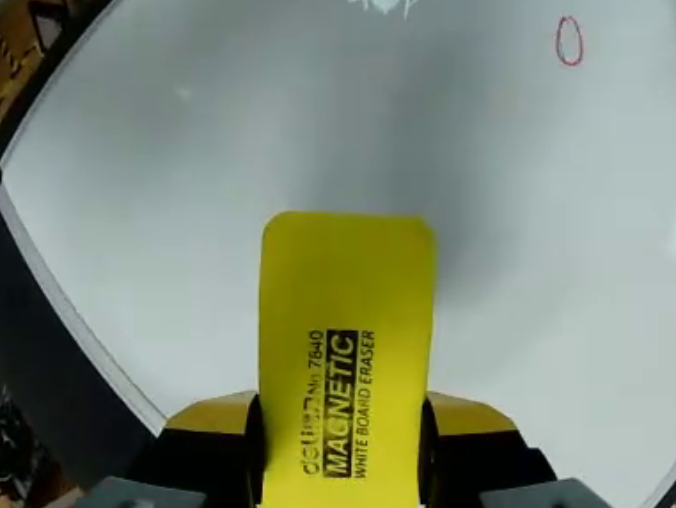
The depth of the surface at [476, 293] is eighteen centimetres.
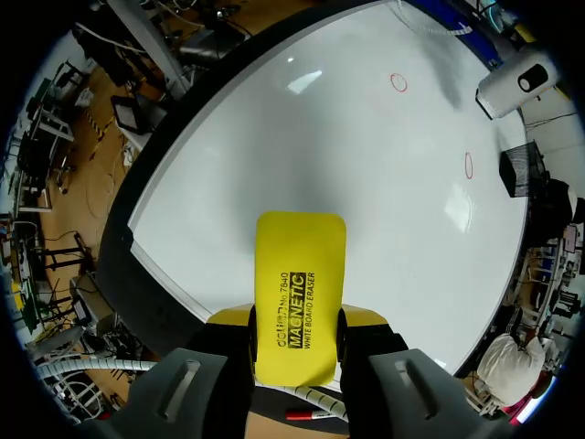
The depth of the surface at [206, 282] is seventeen centimetres.
